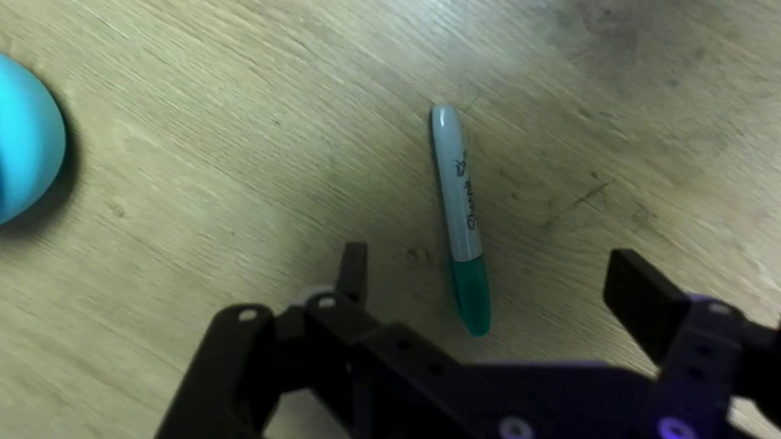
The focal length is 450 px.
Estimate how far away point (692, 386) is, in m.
0.08
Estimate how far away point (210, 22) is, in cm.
24.0
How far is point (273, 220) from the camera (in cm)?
27.1
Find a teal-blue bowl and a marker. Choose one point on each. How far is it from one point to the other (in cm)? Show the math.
Teal-blue bowl: pixel (31, 116), depth ≈ 21.9 cm
Marker: pixel (470, 278), depth ≈ 25.9 cm
Difference across the image ≈ 23.7 cm
Depth difference = 25.9 − 21.9 = 4.0 cm
Total distance = √(difference across the image² + depth difference²) = √(23.7² + 4.0²) = 24.0 cm
